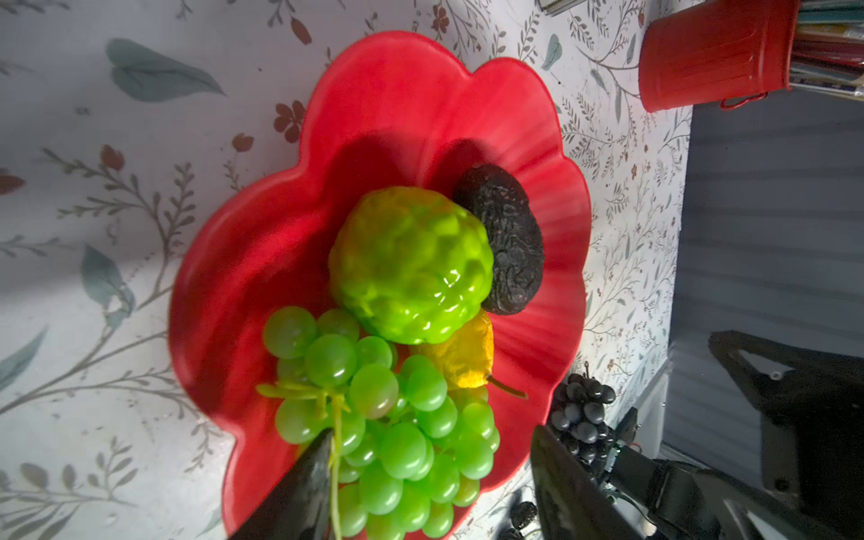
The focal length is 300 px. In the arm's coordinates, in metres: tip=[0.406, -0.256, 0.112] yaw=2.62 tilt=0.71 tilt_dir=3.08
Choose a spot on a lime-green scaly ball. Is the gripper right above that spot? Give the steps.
Lime-green scaly ball: at (412, 252)
Where the gripper would land: (393, 410)
Gap right in the picture ≈ 0.014 m
Gap up in the picture ≈ 0.053 m
Picture right, in the arm's axes = (cos(yaw), sin(yaw)) = (cos(2.62), sin(2.62)) = (-0.867, 0.498)
Picture up, in the arm's axes = (-sin(yaw), cos(yaw)) = (-0.498, -0.867)
Move = gap right × picture right + gap up × picture up = 0.014 × (-0.867, 0.498) + 0.053 × (-0.498, -0.867) = (-0.039, -0.039) m
Target = tip + move = (0.406, -0.256) + (-0.039, -0.039) = (0.367, -0.295) m
Distance to move = √((-0.039)² + (-0.039)²) = 0.055 m
Lined up (within 0.02 m)? 0.055 ≥ 0.02, so no
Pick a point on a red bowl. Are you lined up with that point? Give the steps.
Red bowl: at (406, 120)
Where the gripper would land: (393, 410)
Gap right in the picture ≈ 0.035 m
Gap up in the picture ≈ 0.106 m
Picture right, in the arm's axes = (cos(yaw), sin(yaw)) = (cos(2.62), sin(2.62)) = (-0.867, 0.498)
Picture up, in the arm's axes = (-sin(yaw), cos(yaw)) = (-0.498, -0.867)
Move = gap right × picture right + gap up × picture up = 0.035 × (-0.867, 0.498) + 0.106 × (-0.498, -0.867) = (-0.083, -0.074) m
Target = tip + move = (0.406, -0.256) + (-0.083, -0.074) = (0.323, -0.330) m
Distance to move = √((-0.083)² + (-0.074)²) = 0.111 m
Lined up (within 0.02 m)? 0.111 ≥ 0.02, so no
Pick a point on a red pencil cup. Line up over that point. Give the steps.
Red pencil cup: at (718, 49)
Where the gripper would land: (393, 410)
Gap right in the picture ≈ 0.364 m
Gap up in the picture ≈ 0.212 m
Picture right, in the arm's axes = (cos(yaw), sin(yaw)) = (cos(2.62), sin(2.62)) = (-0.867, 0.498)
Picture up, in the arm's axes = (-sin(yaw), cos(yaw)) = (-0.498, -0.867)
Move = gap right × picture right + gap up × picture up = 0.364 × (-0.867, 0.498) + 0.212 × (-0.498, -0.867) = (-0.421, -0.003) m
Target = tip + move = (0.406, -0.256) + (-0.421, -0.003) = (-0.015, -0.259) m
Distance to move = √((-0.421)² + (-0.003)²) = 0.421 m
Lined up before the move (within 0.02 m)? 0.421 ≥ 0.02, so no
